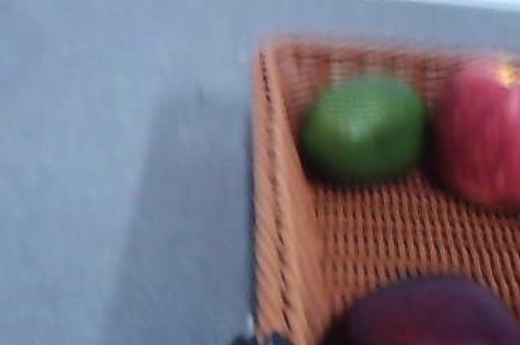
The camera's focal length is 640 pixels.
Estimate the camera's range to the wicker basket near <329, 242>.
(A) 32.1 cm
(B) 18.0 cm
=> (A)
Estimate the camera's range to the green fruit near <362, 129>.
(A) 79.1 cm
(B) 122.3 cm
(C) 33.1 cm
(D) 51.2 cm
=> (C)
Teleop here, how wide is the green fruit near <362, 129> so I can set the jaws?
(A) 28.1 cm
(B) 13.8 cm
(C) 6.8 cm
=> (C)
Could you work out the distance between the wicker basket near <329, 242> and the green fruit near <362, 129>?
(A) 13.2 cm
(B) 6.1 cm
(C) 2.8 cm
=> (B)
